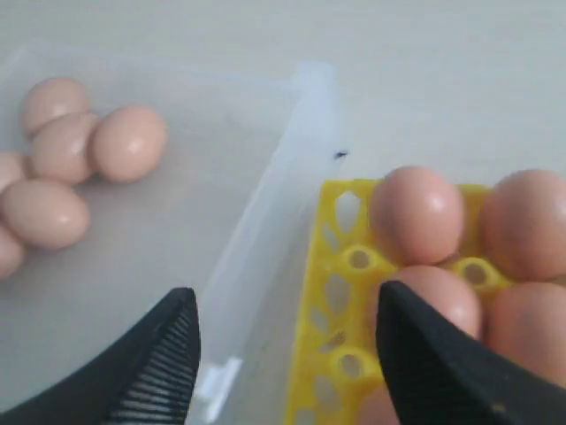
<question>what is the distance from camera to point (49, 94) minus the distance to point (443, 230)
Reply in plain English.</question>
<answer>About 12.5 cm further away.</answer>
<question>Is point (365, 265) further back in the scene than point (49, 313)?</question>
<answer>No.</answer>
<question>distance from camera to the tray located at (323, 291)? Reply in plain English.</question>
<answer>The tray located at (323, 291) sits about 20.1 cm away.</answer>
